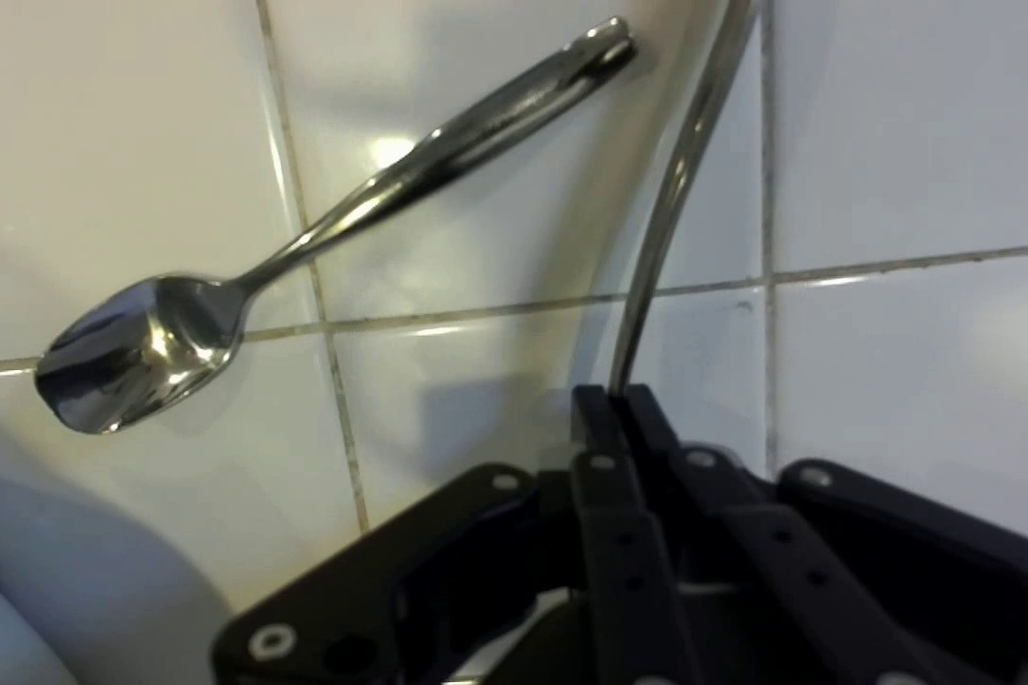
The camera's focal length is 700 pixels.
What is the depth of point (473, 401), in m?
0.190
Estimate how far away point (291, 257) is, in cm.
17.6
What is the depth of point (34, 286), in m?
0.182
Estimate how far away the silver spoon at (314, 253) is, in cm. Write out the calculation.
True size ≈ 14.0 cm
Opposite edges: (46, 403), (552, 121)
Apparent size = √((552 − 46)² + (403 − 121)²) = 579 px
Depth = focal length × true size / apparent size = 700 × 14.0 / 579 = 16.9 cm
